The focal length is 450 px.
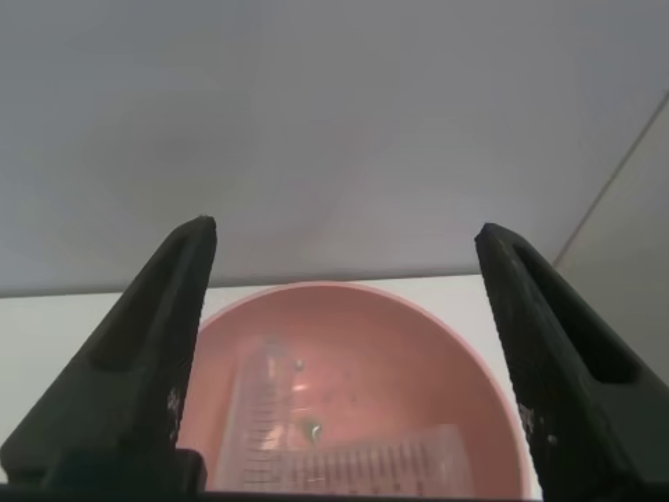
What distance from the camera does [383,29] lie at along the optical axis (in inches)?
7.62

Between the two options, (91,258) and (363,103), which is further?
(91,258)

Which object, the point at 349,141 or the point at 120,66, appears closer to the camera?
the point at 120,66

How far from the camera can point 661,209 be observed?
0.282 meters

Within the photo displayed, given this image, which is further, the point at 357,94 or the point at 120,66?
the point at 357,94

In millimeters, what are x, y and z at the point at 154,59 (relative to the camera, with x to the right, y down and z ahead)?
(-77, -82, 189)

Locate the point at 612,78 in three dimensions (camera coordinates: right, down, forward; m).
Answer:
(0.135, -0.084, 0.228)

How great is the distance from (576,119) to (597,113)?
1.1 centimetres

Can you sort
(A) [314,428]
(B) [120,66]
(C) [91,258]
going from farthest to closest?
(C) [91,258]
(A) [314,428]
(B) [120,66]

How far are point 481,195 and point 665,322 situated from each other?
16.1 centimetres

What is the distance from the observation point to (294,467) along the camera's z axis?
0.730ft

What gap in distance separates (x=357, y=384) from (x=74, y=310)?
0.189 metres

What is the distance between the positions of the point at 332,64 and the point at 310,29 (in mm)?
18

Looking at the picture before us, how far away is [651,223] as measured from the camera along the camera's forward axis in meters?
0.290

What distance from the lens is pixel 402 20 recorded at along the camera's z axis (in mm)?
192

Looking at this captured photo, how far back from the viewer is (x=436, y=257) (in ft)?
1.015

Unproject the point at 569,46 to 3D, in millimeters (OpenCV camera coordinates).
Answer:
(107, -93, 212)

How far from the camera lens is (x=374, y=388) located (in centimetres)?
23.8

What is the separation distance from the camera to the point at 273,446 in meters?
0.227

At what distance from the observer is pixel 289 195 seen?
0.255 m

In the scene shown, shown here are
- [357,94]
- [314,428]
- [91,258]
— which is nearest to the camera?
[357,94]

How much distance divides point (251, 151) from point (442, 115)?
9.7cm

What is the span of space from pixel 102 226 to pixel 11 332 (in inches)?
3.75
